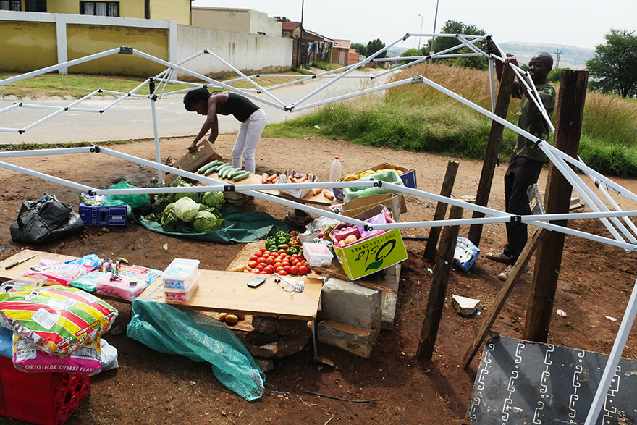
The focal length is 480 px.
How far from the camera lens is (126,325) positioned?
439cm

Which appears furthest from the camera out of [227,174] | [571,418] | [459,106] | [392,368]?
[459,106]

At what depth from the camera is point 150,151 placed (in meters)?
9.92

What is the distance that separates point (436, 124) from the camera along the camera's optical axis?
13.2 m

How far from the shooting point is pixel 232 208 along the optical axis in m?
7.43

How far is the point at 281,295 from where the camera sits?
4211 mm

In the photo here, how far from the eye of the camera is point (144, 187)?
7.66 metres

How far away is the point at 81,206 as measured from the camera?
6262 millimetres

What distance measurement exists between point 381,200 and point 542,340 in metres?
2.27

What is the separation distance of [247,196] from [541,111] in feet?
15.1

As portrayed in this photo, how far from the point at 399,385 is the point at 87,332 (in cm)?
240

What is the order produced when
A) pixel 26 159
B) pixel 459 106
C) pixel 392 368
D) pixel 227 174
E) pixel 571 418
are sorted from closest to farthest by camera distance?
1. pixel 571 418
2. pixel 392 368
3. pixel 227 174
4. pixel 26 159
5. pixel 459 106

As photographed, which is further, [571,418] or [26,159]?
[26,159]

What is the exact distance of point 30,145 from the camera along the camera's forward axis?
30.1 ft

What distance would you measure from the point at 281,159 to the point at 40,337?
8.01 m

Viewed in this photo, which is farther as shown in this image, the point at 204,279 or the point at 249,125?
the point at 249,125

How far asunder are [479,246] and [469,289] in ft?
4.84

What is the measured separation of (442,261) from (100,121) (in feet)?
38.2

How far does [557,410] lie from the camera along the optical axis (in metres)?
3.21

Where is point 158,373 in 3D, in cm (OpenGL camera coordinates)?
(-128, -129, -380)

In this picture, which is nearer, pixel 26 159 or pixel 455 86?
pixel 26 159

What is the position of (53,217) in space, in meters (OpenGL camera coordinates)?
(-3.25, -0.06, -5.83)

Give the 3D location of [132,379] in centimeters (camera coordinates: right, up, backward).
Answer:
(-145, -130, -370)
